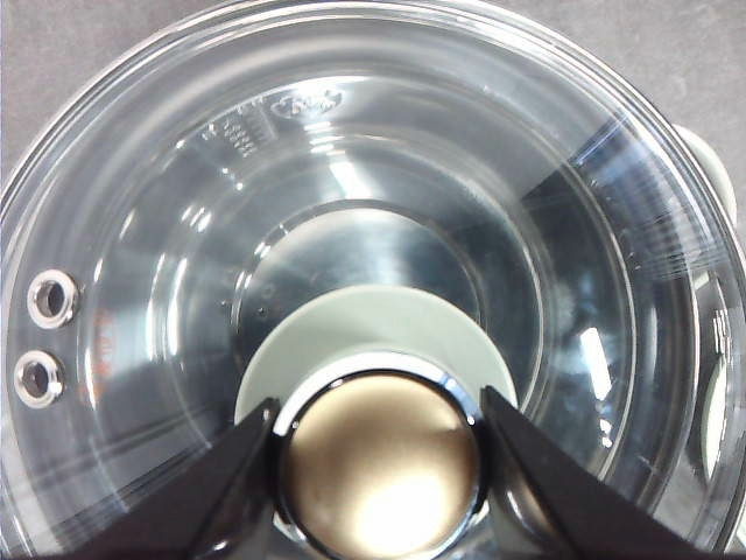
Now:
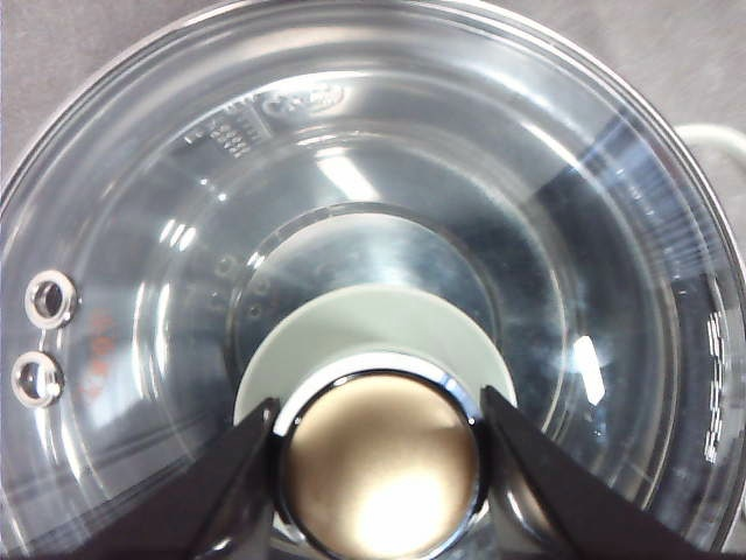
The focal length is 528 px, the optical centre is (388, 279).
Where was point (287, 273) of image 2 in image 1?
[289, 265]
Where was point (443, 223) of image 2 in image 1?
[432, 218]
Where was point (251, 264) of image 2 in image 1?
[256, 254]
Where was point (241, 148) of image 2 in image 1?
[249, 148]
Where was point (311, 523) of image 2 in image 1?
moved
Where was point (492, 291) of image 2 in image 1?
[475, 278]
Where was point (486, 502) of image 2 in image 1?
on the gripper
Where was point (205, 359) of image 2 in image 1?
[212, 339]
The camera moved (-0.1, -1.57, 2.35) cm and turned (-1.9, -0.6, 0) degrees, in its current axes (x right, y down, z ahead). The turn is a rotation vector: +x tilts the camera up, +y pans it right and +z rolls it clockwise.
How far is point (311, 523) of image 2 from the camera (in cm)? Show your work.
Match in image 1: it moved, so can't triangulate
Depth ≈ 9.3 cm
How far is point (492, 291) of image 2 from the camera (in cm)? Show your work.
Match in image 1: (475, 278)
Lens distortion: small
Corrected for the turn = (475, 278) rotated by (1.9, 0.6, 0) degrees = (481, 260)
Shift in y = 260 - 291 = -31 px
Pixels from centre = 260 - 279 = -19 px
Depth = (focal length × move down - pixels from centre × move ahead) / shift = (528 × (-1.57) - (-19) × 2.35) / (-31) = (-828.96 - (-44.65)) / (-31) = -784.31 / (-31) = 25.3 cm
